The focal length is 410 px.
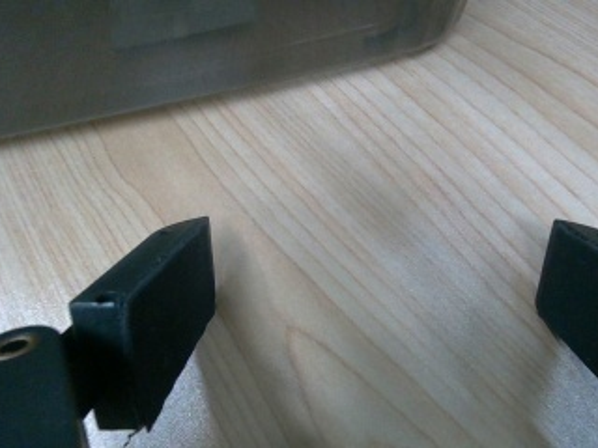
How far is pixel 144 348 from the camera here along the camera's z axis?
66 millimetres

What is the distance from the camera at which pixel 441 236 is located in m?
0.106

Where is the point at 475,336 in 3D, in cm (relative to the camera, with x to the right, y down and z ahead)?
(4.2, 2.7, 9.4)

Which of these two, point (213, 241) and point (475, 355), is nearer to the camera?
point (475, 355)

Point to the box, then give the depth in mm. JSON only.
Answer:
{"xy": [172, 56], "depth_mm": 121}

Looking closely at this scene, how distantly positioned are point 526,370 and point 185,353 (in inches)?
2.95

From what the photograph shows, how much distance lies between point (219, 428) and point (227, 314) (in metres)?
0.025

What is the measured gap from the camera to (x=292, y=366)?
0.095 m

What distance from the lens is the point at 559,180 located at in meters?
0.111

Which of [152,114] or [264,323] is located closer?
[264,323]

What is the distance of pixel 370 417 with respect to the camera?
0.088 meters

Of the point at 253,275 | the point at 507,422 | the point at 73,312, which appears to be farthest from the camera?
the point at 253,275

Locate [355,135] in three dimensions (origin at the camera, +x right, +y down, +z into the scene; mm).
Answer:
(18, -27, 124)

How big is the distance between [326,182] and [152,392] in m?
0.071

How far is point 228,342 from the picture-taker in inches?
3.89

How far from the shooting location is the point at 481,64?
0.135 metres

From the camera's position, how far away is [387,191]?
4.49 inches

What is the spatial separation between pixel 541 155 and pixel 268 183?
8.2 centimetres
